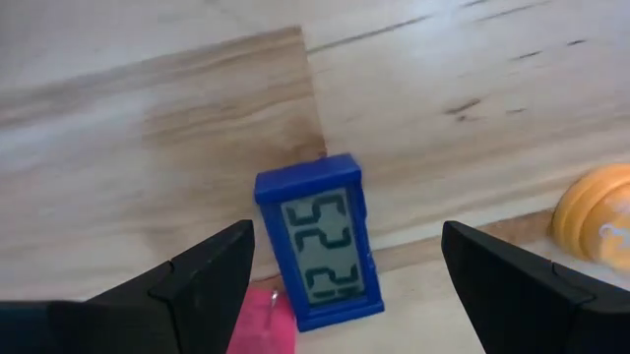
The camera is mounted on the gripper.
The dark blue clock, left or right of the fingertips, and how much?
0.009m to the left
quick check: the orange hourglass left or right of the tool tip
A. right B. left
A.
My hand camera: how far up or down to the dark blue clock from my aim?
0.002m down
